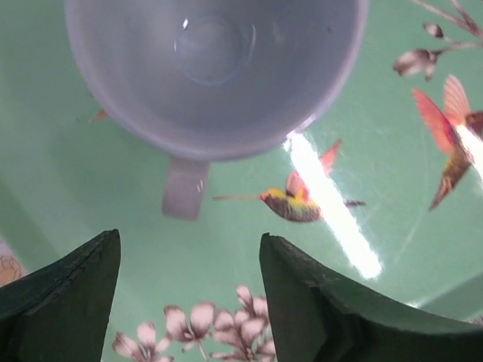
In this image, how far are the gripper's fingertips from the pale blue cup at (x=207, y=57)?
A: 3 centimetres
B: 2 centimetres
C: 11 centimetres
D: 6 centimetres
C
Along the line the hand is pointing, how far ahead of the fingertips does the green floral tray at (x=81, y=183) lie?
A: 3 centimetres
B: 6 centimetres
B
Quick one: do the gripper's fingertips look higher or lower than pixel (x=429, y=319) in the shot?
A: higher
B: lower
A
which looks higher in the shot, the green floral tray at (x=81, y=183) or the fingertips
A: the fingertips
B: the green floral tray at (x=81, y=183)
B
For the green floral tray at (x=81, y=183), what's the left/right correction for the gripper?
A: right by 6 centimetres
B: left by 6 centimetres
B
